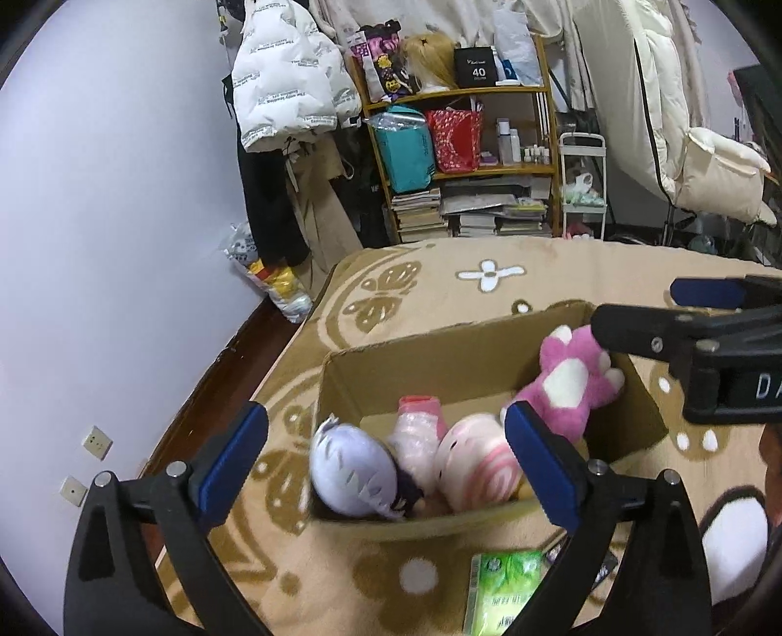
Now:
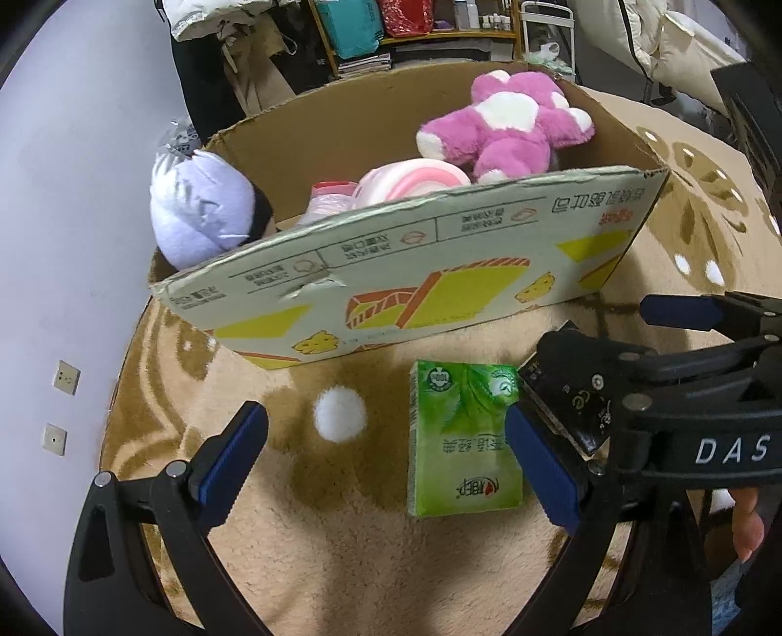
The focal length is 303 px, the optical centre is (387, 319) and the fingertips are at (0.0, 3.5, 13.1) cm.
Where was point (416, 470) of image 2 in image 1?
[474, 614]
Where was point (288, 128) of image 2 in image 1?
[390, 362]
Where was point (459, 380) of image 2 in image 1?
[505, 565]
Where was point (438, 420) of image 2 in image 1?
[491, 588]
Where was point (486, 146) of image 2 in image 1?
[547, 424]
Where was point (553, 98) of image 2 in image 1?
[600, 360]
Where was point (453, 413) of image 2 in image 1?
[499, 583]
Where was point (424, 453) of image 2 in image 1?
[480, 605]
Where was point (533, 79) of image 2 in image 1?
[588, 339]
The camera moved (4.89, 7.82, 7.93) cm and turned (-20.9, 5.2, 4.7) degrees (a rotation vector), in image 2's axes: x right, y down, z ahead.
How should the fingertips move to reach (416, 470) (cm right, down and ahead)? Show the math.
In image 1: (474, 614)
Lens distortion: too large to triangulate
Depth ≈ 12.1 cm
Right of the camera ≈ 1.3 cm
Down from the camera ≈ 6.6 cm
Offset = (right, down, depth) - fingertips = (1.3, 6.6, 12.1) - (0.0, 3.5, 13.1) = (1.3, 3.1, -1.0) cm
If I closed now, would that point be between the fingertips? no
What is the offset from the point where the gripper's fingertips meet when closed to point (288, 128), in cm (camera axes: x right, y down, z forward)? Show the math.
In image 1: (390, 362)
Lens distortion: too large to triangulate
Depth ≈ 17.7 cm
Right of the camera ≈ -7.1 cm
Down from the camera ≈ -13.6 cm
Offset = (right, down, depth) - fingertips = (-7.1, -13.6, 17.7) - (0.0, 3.5, 13.1) = (-7.1, -17.1, 4.6) cm
If I closed now, would that point be between the fingertips? no
